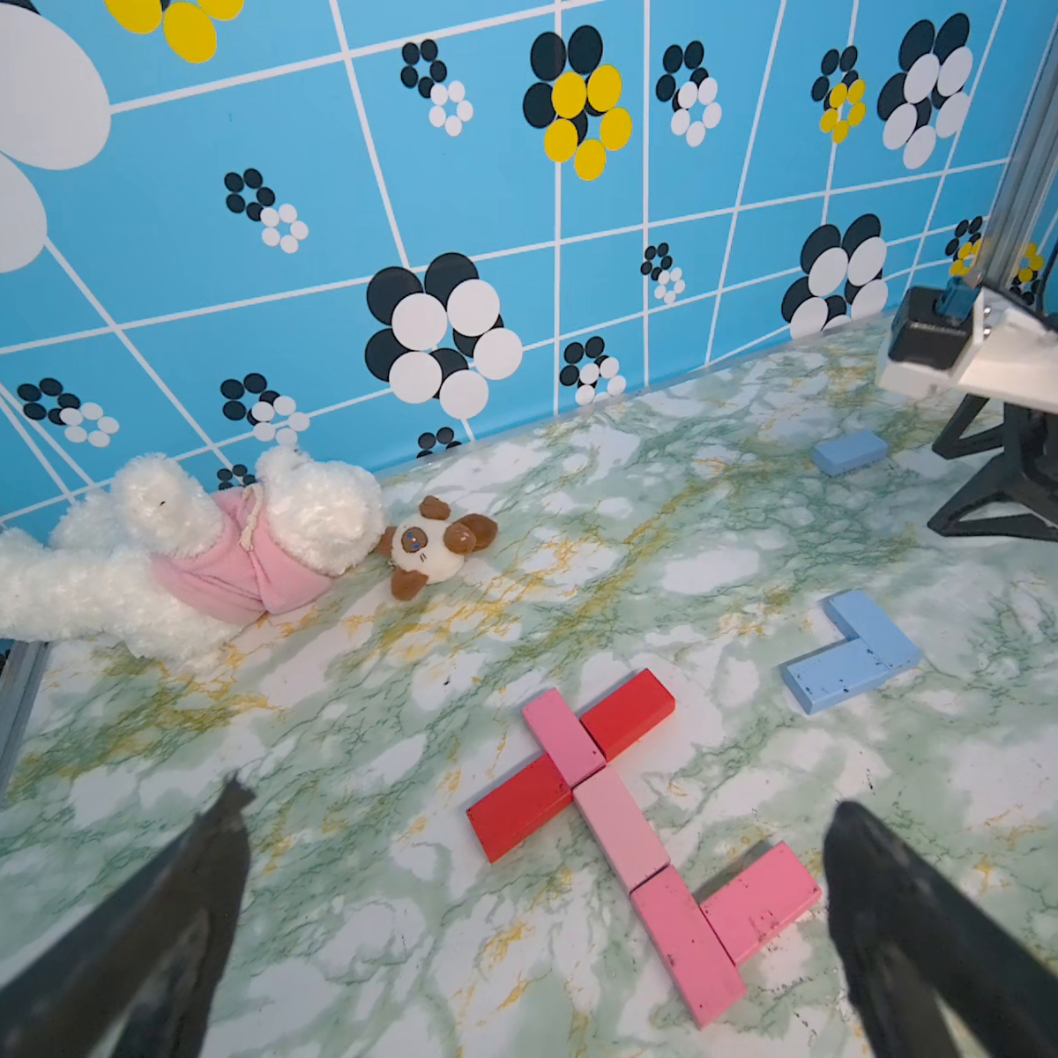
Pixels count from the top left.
Q: What would a ruler say the pink foot block @ [770, 894] is, lengthwise, in centimeters? Just the number.
A: 6.0
Q: distance from camera to the blue block @ [845, 453], in centimeters? Just the number.
A: 56.1
